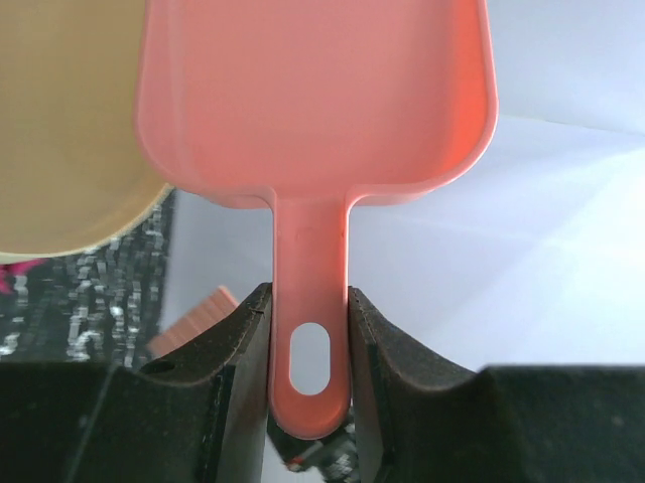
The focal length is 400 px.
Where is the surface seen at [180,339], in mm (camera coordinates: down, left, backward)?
(115, 163, -478)

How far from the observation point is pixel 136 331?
2.303ft

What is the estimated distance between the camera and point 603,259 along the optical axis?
0.735m

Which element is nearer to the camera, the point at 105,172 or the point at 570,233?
the point at 105,172

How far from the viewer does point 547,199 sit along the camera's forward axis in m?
0.749

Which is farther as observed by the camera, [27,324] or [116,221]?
[27,324]

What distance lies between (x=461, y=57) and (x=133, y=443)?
0.178m

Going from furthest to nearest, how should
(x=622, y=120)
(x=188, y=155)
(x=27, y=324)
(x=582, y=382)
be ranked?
1. (x=622, y=120)
2. (x=27, y=324)
3. (x=188, y=155)
4. (x=582, y=382)

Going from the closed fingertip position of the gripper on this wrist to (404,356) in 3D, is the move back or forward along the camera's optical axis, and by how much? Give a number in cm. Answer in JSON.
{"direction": "back", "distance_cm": 7.0}

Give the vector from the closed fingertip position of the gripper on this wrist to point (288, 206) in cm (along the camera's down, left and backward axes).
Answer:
(-3.1, 0.7, 1.1)

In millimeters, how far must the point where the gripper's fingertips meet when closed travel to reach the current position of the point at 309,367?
711

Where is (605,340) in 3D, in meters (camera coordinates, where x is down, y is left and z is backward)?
(0.180, -0.544, -0.731)

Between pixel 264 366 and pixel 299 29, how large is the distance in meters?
0.144

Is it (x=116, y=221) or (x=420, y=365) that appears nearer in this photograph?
(x=420, y=365)

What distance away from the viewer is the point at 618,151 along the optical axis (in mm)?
742

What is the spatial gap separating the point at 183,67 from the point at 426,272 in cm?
66.6

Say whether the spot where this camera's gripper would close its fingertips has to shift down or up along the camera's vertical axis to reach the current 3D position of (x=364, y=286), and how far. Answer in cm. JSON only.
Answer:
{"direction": "down", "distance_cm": 6.3}

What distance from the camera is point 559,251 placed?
74.3 centimetres

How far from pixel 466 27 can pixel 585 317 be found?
29.91 inches

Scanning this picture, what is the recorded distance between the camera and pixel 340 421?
0.125m

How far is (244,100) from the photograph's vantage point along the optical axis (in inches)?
6.63

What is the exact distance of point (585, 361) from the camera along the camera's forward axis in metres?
0.732

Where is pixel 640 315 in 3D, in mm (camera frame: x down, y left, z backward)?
(132, -607, -727)

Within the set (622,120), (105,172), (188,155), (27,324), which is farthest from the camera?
(622,120)

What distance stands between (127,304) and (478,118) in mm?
648

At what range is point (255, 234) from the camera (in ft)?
2.690

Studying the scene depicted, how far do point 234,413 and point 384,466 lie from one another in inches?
1.15
